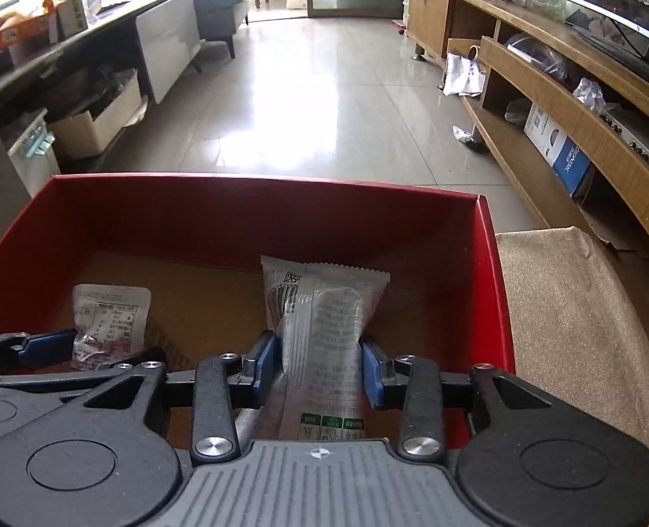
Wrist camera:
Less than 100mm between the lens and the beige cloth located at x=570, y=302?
no
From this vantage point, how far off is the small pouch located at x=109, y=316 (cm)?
about 15.6cm
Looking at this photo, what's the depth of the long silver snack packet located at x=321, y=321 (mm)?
about 132mm
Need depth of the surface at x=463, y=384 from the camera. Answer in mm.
about 85mm
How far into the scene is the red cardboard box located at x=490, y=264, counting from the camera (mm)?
about 130mm
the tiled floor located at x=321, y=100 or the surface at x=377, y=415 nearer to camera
the surface at x=377, y=415
